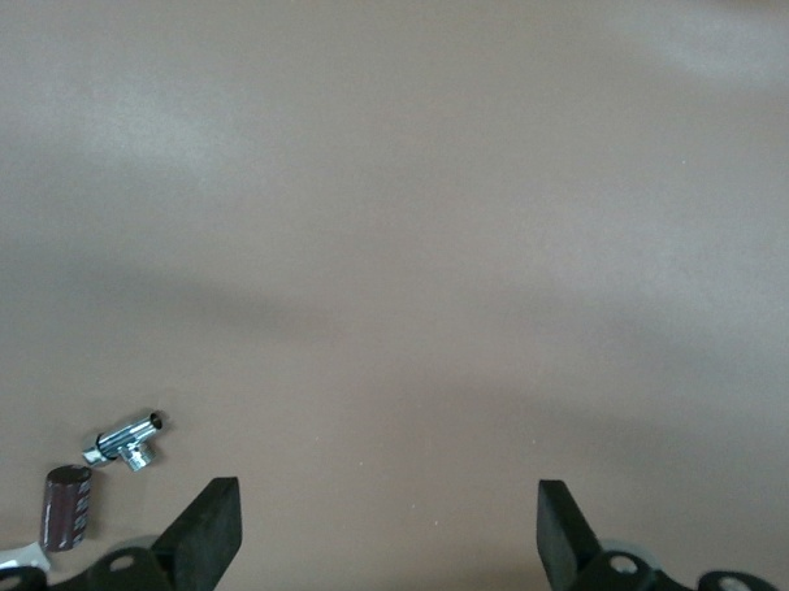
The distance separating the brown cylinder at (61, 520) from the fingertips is 37.0 centimetres.
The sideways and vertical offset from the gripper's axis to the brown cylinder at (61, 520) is 27.3 centimetres left and 11.8 centimetres down.
